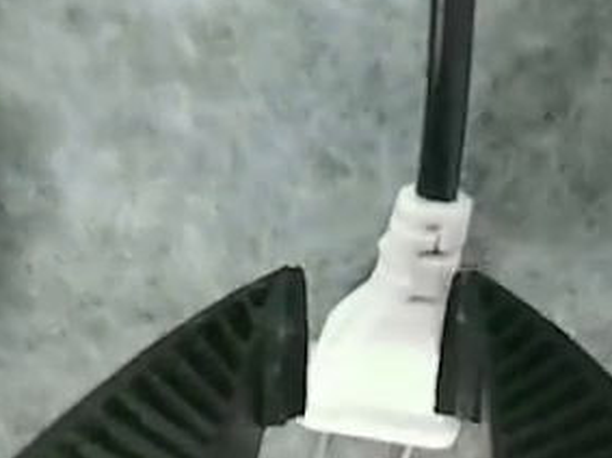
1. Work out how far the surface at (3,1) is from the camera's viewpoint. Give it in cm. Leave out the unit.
13.2
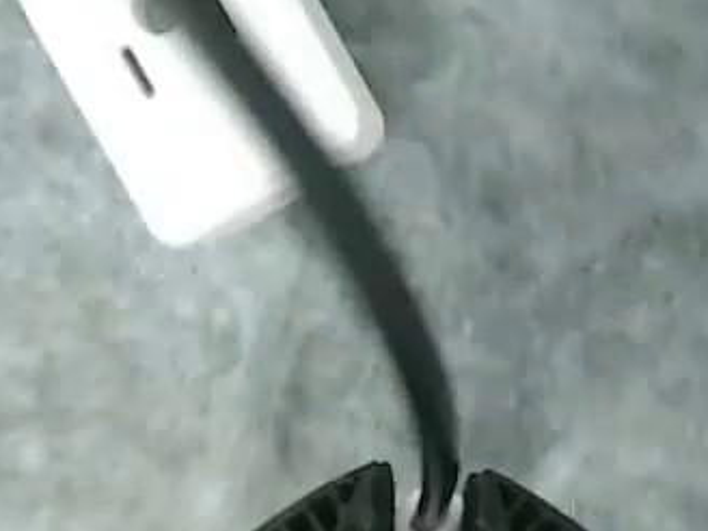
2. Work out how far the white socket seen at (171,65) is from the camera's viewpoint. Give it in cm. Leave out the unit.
12.2
